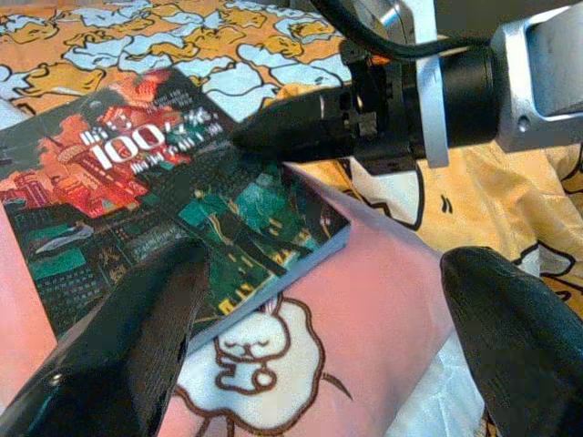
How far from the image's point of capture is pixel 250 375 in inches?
6.15

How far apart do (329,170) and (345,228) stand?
0.213m

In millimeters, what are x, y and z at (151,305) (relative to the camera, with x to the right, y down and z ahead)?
(-26, 16, 67)

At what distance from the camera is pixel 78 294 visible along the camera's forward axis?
16.6 cm

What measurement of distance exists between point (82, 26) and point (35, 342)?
92.6cm

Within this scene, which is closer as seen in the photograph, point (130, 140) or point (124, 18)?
point (130, 140)

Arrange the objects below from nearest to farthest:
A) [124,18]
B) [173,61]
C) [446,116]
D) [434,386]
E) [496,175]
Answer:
[446,116] → [434,386] → [496,175] → [173,61] → [124,18]

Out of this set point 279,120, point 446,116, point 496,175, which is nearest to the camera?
point 446,116

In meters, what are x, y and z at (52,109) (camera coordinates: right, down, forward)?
(-0.167, -0.076, 0.253)

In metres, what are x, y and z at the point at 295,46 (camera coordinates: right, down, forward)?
(0.003, -0.361, 0.767)

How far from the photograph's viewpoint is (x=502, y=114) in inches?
6.50

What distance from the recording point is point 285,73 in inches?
25.90

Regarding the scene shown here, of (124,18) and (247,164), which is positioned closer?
(247,164)

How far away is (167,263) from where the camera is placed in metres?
0.082

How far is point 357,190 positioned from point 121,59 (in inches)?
22.34

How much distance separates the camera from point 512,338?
6.8 centimetres

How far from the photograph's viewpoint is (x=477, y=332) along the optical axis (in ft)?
0.270

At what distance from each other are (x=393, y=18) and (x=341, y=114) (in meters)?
0.051

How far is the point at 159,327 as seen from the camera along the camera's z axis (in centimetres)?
6.9

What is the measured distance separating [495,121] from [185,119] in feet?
0.615

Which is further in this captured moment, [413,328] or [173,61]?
[173,61]

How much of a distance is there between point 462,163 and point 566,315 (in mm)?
364

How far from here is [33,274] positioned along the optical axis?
0.562ft
